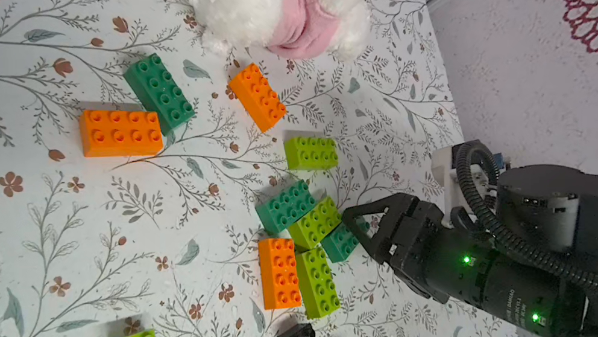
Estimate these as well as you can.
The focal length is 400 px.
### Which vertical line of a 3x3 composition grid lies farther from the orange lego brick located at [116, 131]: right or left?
Right

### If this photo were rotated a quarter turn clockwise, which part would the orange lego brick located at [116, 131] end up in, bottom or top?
Top

